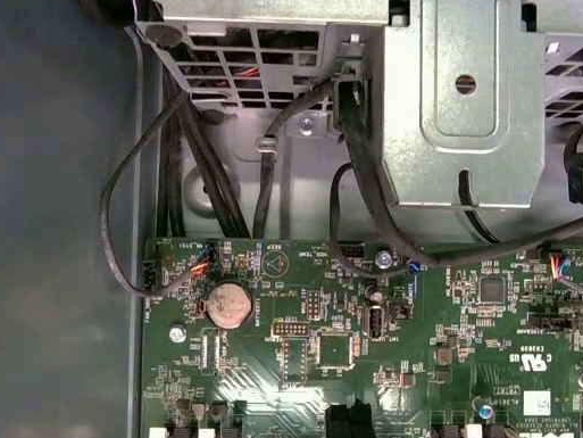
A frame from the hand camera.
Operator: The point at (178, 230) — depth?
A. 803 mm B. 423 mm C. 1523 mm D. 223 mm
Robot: D. 223 mm
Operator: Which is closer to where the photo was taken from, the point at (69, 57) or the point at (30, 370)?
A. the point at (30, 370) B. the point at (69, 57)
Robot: A. the point at (30, 370)
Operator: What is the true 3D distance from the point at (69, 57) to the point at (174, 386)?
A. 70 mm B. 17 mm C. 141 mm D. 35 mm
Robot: C. 141 mm
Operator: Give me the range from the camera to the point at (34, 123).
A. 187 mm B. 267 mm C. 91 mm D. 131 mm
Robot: D. 131 mm
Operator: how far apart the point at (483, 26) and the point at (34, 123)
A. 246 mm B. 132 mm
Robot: B. 132 mm
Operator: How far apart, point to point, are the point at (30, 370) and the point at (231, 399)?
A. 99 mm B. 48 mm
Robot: A. 99 mm
